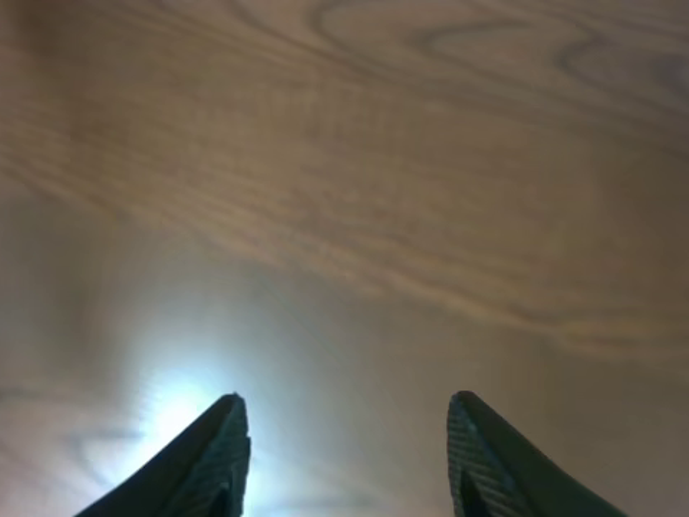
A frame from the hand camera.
Let me know the depth of the spot at x=428, y=453.
(A) 0.212 m
(B) 0.420 m

B

Estimate, in the real 3D scene, the distance from the spot at x=428, y=453 to the spot at x=679, y=366.
(A) 0.878 m
(B) 0.363 m
(C) 0.565 m
(D) 0.234 m

D

Give me the depth of the spot at x=521, y=154.
(A) 0.229 m
(B) 0.122 m
(C) 0.430 m

C

distance the spot at x=23, y=49 and the spot at x=521, y=154
(A) 0.281 m
(B) 0.154 m
(C) 0.512 m

C

What's the spatial distance between the spot at x=172, y=425 and the spot at x=205, y=79?
(A) 0.153 m
(B) 0.336 m

B

